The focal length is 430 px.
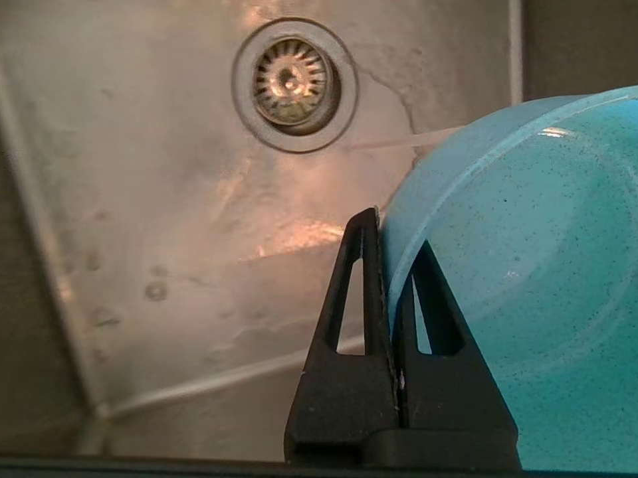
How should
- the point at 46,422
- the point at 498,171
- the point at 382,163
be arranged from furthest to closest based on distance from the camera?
the point at 382,163 > the point at 46,422 > the point at 498,171

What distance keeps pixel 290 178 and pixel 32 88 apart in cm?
21.0

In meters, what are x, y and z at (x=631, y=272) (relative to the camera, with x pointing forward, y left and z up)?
(0.149, -0.112, -0.012)

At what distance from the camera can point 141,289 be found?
394mm

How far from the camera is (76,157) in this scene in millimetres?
352

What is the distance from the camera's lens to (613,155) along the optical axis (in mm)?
139

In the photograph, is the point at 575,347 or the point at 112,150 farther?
the point at 112,150

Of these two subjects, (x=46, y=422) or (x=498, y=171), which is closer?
(x=498, y=171)

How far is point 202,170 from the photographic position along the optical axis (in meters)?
0.385

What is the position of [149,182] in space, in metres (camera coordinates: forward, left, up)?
(0.374, 0.142, 0.047)

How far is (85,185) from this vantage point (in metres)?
0.359

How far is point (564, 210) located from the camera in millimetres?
151

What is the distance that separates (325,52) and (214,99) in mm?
108

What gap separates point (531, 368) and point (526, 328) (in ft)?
0.048

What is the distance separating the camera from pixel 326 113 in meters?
0.405

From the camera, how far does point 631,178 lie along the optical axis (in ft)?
0.460

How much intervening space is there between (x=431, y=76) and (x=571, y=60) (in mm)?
125

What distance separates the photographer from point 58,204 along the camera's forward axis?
35.6 cm

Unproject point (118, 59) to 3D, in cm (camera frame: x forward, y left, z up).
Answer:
(34.5, 15.6, 14.0)

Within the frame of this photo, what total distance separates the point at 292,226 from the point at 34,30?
250mm

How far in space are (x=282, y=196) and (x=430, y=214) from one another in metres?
0.326

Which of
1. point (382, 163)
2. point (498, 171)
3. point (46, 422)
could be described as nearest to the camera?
point (498, 171)
